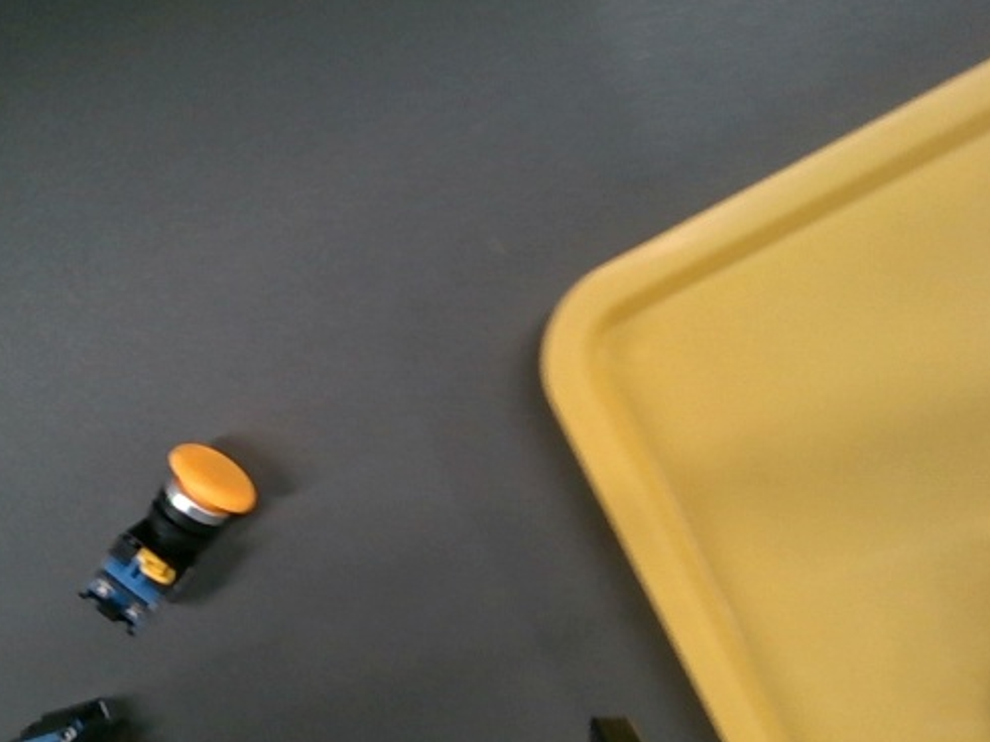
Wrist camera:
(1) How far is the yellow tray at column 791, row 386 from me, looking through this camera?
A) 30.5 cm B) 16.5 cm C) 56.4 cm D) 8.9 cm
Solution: A
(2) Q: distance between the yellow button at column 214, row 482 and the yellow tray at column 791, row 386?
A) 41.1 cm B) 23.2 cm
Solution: B
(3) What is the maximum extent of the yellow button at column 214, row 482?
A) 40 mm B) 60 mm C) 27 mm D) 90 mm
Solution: A
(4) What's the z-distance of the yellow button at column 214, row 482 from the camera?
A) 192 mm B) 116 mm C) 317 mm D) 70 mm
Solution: C
